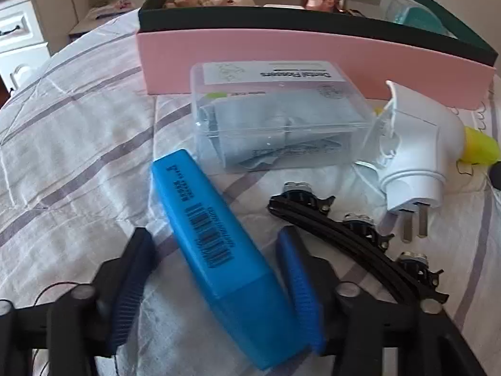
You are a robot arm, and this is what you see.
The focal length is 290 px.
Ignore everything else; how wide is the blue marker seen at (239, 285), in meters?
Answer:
0.023 meters.
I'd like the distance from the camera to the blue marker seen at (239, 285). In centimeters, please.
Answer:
8.9 centimeters.
